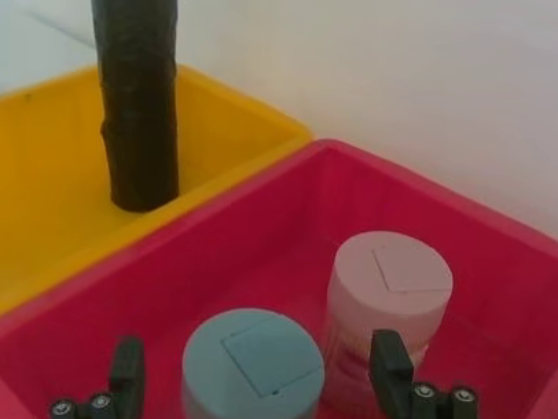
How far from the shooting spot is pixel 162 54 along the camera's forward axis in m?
0.308

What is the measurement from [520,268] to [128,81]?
0.234 meters

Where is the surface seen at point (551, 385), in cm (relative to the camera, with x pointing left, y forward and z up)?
(-10.1, 20.8, -6.6)

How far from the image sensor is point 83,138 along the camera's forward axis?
401 millimetres

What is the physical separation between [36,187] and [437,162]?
0.285 metres

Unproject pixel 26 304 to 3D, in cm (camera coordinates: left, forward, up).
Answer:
(10.3, 21.3, -3.9)

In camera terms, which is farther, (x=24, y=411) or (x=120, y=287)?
(x=120, y=287)

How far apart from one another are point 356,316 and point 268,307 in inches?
3.95

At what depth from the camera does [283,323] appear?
0.201 meters

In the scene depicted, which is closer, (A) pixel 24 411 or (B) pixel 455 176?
(A) pixel 24 411

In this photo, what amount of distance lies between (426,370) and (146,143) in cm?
21.0

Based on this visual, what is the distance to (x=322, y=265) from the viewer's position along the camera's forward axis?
1.138 ft

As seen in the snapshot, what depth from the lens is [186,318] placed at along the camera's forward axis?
0.294 meters

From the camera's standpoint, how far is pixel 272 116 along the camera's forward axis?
0.359 m

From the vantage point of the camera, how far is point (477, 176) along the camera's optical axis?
1.209 ft

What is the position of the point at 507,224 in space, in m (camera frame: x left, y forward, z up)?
(-0.117, 0.288, -0.008)

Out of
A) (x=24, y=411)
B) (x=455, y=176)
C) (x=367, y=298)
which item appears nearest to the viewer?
(x=24, y=411)

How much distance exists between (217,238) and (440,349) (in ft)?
0.447

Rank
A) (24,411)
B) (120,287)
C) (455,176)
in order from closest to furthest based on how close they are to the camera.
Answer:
(24,411)
(120,287)
(455,176)

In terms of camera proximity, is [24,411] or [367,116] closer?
[24,411]

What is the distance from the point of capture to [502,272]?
11.45 inches

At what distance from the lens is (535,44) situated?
313 mm

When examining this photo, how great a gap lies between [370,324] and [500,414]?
105mm
